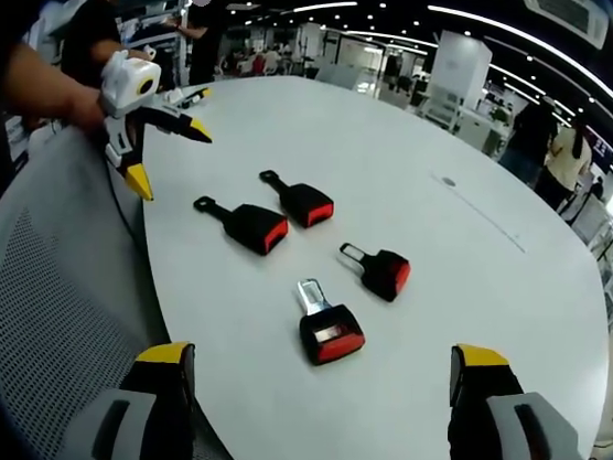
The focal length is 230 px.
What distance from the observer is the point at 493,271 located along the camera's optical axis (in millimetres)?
301

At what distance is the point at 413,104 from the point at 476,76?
1382 mm

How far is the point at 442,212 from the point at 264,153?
15.23 inches

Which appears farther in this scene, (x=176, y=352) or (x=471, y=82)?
(x=471, y=82)

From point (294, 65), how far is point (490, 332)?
16.743 ft

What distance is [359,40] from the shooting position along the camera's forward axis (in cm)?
353.8

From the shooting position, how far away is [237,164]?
442 mm

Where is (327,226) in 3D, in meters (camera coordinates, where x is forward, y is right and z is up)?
(0.334, 0.031, 0.005)

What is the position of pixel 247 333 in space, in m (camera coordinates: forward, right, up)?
(0.213, -0.059, -0.103)

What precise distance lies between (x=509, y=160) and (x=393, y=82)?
136.11 inches

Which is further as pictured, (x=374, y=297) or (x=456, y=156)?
(x=456, y=156)

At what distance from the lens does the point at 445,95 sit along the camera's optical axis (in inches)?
89.01

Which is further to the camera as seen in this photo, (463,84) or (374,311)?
(463,84)

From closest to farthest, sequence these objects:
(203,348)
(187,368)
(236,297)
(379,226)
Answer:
1. (187,368)
2. (203,348)
3. (236,297)
4. (379,226)

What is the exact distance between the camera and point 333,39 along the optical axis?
3543 millimetres

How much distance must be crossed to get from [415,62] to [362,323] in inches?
209.09

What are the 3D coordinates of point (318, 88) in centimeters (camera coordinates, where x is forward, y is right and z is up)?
(117.4, 6.1, 81.1)

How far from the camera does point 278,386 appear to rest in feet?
0.58

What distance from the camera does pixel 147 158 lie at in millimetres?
458

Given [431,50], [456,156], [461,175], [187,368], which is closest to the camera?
[187,368]

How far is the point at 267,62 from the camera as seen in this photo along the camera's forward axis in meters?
3.89

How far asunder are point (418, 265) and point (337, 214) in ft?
0.47

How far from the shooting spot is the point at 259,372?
0.18 meters
